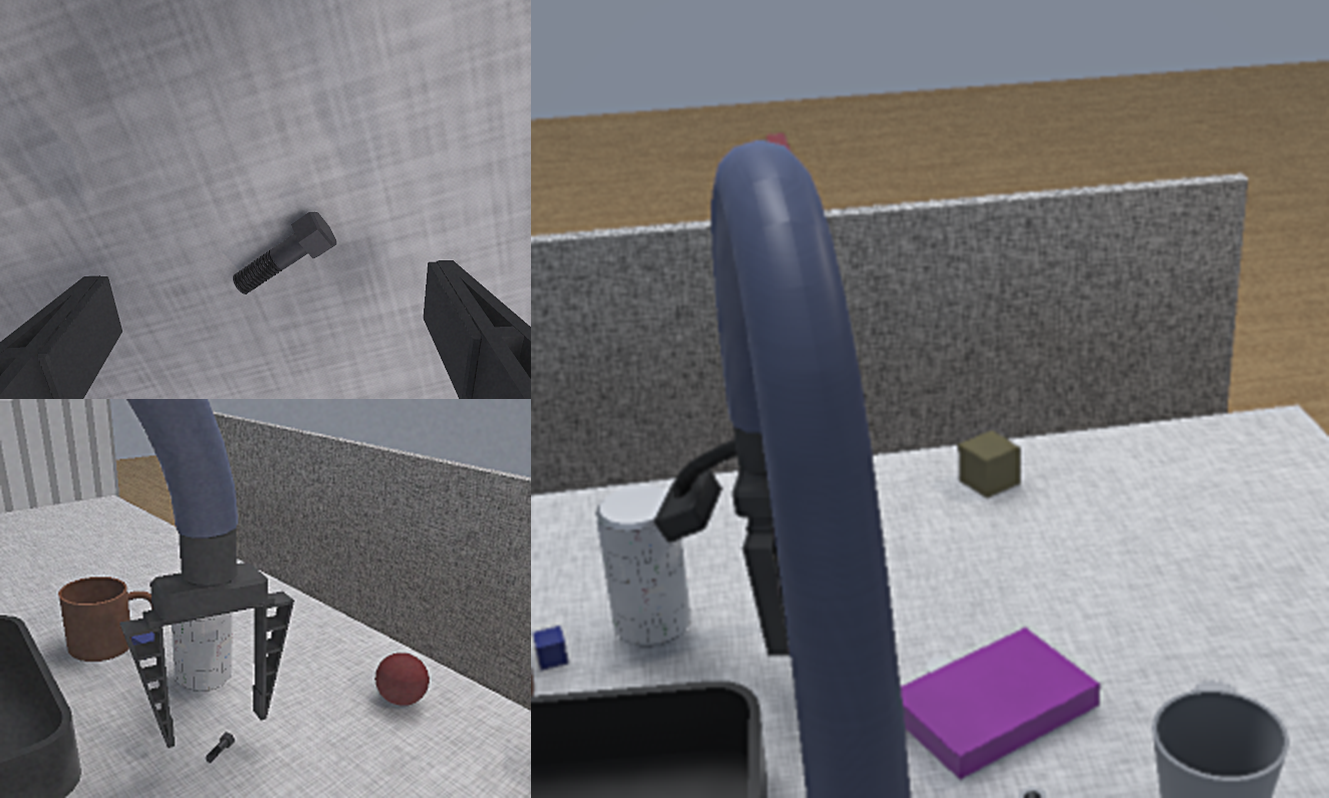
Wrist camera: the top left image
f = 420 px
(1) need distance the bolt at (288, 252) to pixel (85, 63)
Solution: 3 inches
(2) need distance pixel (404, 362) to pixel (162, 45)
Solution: 5 inches
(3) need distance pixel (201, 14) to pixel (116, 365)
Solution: 5 inches
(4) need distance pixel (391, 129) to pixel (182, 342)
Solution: 4 inches
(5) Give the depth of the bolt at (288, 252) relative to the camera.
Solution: 5 inches
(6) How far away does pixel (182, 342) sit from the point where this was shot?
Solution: 6 inches
